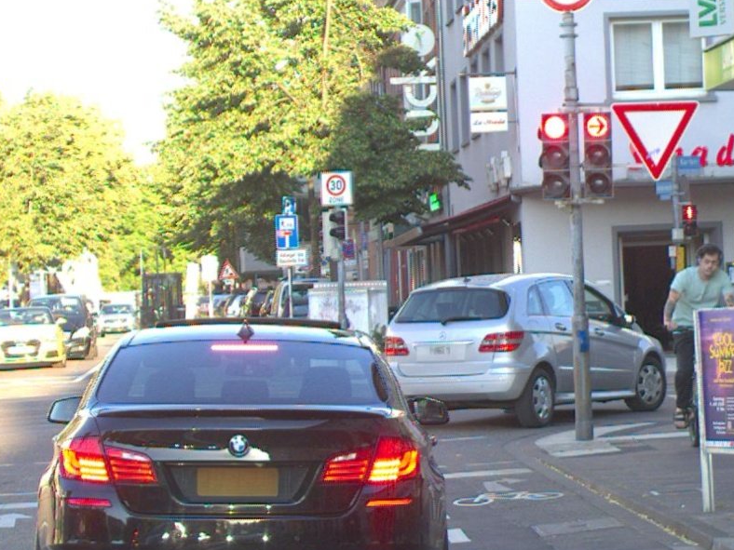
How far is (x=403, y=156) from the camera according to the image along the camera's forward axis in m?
62.3

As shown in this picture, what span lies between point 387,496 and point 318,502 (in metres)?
0.33

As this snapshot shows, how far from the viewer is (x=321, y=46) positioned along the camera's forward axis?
63519 mm

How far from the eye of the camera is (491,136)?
73.9 metres

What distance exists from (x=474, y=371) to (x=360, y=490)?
1951cm

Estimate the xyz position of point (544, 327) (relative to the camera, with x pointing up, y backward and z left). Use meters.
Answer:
(-0.53, -33.07, -1.84)

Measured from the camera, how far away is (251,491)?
1356 centimetres

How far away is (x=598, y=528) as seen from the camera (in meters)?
20.7

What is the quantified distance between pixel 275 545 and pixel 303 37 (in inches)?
1990

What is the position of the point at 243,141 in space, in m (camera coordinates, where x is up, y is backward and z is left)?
(2.62, -63.35, 2.44)

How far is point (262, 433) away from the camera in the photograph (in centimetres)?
1363

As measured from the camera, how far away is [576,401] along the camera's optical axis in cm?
3354

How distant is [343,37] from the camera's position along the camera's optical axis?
63713mm

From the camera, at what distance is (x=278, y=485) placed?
1362cm

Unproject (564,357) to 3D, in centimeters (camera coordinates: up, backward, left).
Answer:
(-86, -3336, -206)
